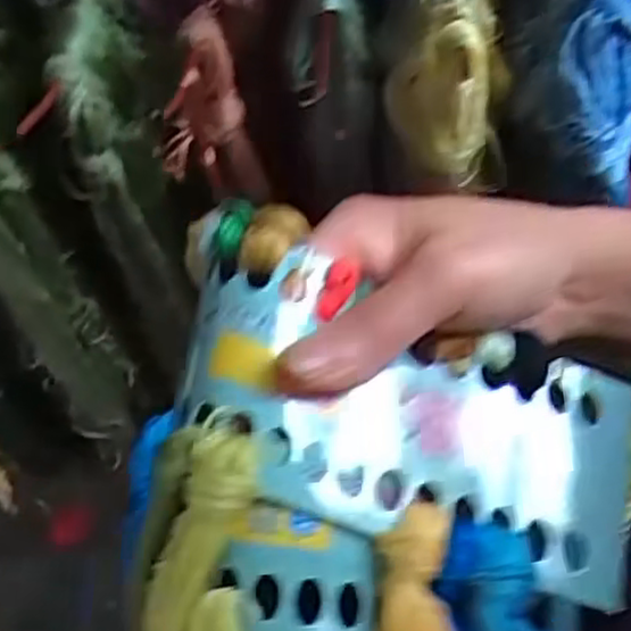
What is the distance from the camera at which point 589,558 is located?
0.893ft

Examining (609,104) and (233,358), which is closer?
(233,358)

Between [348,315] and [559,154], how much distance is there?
385 mm

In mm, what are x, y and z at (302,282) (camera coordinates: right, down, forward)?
(-4, -11, 282)

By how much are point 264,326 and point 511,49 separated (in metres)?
0.462

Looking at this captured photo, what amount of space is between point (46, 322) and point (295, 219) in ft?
1.899

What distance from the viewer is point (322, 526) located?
10.34 inches

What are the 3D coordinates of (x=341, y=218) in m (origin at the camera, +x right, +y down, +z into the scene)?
(0.009, -0.034, 0.291)

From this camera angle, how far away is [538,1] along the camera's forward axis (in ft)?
2.082

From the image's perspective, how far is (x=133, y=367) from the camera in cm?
92.7

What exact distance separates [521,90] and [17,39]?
1.333ft

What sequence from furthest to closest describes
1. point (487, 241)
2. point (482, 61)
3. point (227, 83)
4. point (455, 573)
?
point (227, 83)
point (482, 61)
point (487, 241)
point (455, 573)

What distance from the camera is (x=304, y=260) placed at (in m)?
0.283

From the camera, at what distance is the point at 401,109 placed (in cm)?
65.0

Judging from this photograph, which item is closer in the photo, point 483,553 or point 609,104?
point 483,553

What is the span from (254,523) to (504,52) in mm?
504

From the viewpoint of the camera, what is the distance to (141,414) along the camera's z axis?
3.252 ft

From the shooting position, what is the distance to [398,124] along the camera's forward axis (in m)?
0.663

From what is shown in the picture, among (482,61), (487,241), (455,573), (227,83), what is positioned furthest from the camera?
(227,83)

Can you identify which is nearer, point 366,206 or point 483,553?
point 483,553

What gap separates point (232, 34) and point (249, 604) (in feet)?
1.739

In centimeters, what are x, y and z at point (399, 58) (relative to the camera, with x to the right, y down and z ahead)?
(6.8, -20.9, 66.8)

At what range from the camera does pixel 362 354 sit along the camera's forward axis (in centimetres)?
27.1
